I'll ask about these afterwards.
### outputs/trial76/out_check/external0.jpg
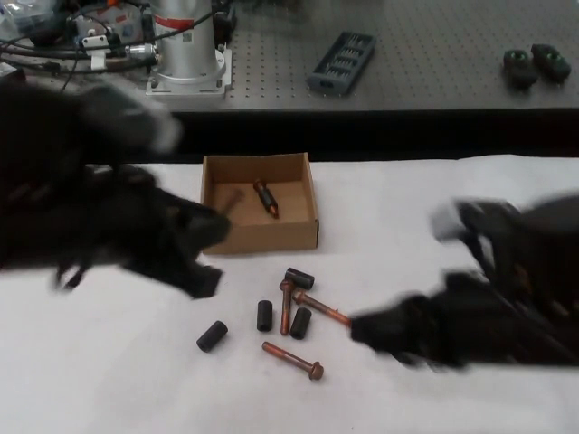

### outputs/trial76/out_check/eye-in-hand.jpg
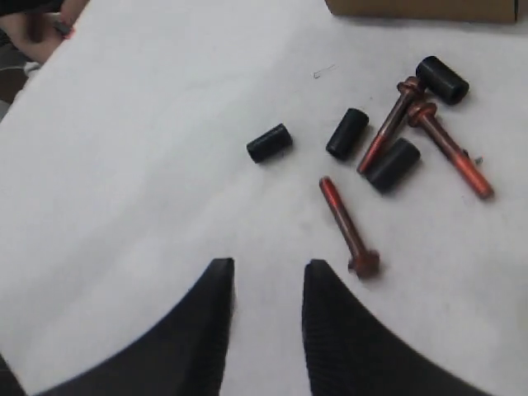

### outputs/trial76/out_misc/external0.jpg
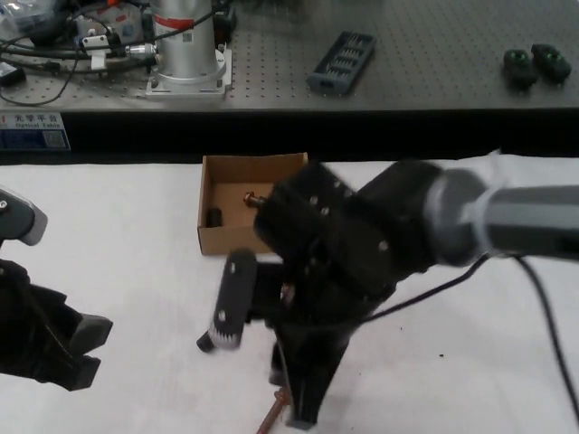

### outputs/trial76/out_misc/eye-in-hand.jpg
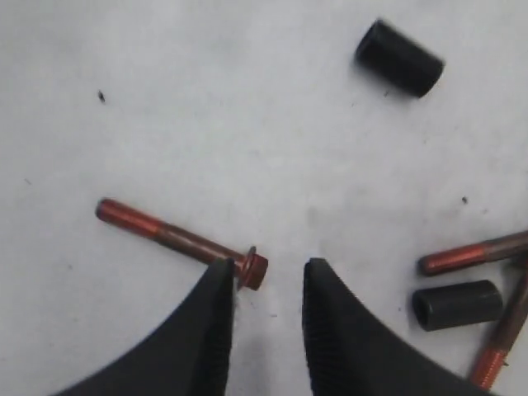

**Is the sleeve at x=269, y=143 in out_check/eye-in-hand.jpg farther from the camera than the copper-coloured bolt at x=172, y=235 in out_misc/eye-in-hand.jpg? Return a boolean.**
True

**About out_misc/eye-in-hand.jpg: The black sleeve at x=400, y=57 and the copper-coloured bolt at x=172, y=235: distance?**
12.0 centimetres.

